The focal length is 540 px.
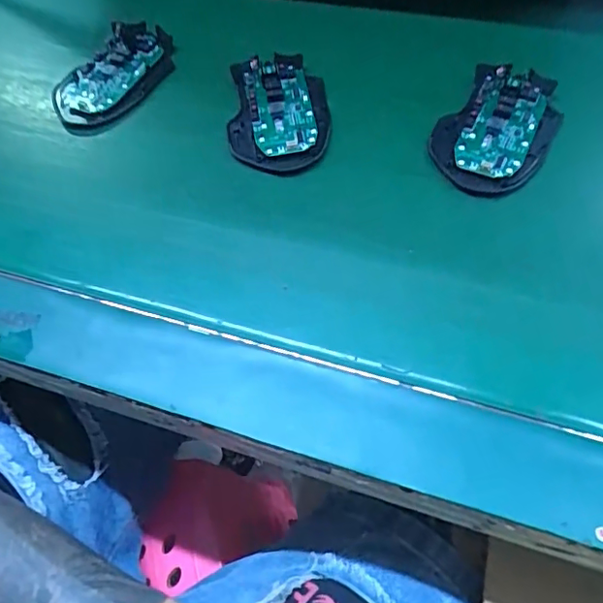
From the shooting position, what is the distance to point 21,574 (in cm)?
32.5

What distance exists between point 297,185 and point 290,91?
3.28 inches

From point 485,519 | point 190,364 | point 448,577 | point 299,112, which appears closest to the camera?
point 485,519

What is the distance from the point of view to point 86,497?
1.388 ft

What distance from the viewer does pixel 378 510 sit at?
39.7 cm

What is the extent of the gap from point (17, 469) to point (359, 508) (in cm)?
25.6

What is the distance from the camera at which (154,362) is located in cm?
31.2

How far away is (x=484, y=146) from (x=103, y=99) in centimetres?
28.5

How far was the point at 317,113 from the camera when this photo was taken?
0.403 metres

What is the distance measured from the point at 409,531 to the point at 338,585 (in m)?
0.061

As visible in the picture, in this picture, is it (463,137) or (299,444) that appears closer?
(299,444)

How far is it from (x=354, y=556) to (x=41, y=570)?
0.663ft

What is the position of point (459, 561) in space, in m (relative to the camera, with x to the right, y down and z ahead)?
(0.109, 0.179, 0.372)

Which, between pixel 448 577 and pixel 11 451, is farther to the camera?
pixel 11 451

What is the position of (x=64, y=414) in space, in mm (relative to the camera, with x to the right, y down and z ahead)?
(-185, 88, 422)

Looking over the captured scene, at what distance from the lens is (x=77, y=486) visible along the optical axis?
1.369ft

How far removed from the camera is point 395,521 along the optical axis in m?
0.385

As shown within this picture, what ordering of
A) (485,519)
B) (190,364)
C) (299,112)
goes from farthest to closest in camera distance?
(299,112) → (190,364) → (485,519)

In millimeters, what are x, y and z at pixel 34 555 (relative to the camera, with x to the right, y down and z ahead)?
(-165, 156, 333)

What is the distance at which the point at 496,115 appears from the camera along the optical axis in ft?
1.243

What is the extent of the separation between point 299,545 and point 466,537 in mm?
123

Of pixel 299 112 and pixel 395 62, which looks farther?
pixel 395 62

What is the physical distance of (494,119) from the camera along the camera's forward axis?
0.378 meters
